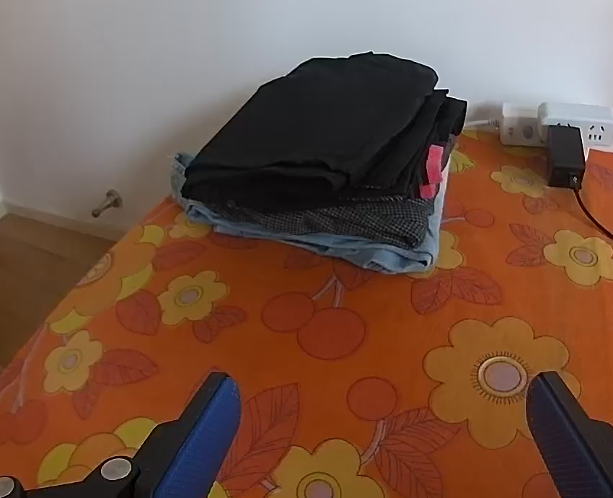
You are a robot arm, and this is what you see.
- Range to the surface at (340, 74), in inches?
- 16.9 in
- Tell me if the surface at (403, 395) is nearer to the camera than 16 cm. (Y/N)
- N
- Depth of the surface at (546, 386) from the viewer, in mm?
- 92 mm
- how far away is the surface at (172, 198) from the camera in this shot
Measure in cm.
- 50.6 cm
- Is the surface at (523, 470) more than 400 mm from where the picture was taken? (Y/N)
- N
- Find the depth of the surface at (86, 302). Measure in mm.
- 387 mm
